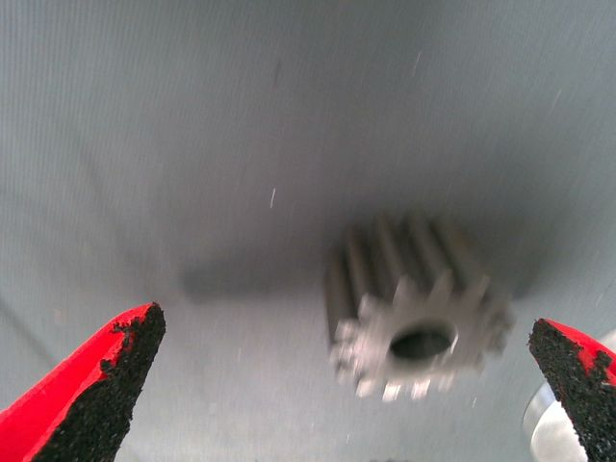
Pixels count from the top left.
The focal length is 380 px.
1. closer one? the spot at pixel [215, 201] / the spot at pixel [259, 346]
the spot at pixel [215, 201]
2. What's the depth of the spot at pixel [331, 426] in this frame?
153 millimeters
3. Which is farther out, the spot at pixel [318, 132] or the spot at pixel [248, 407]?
the spot at pixel [248, 407]
